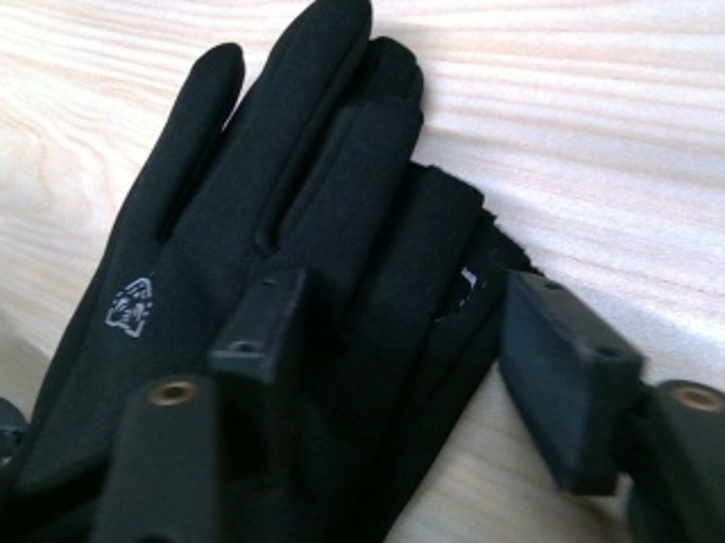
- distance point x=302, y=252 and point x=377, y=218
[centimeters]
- Approx. 1.6 centimeters.
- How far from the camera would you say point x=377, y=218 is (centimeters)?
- Approx. 9.6 centimeters.
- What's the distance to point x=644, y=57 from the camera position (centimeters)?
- Approx. 12.6 centimeters.
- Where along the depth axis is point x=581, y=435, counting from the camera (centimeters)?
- Approx. 6.9 centimeters.
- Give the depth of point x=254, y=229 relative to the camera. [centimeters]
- Approx. 10.0 centimeters.
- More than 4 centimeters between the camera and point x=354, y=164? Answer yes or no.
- Yes.
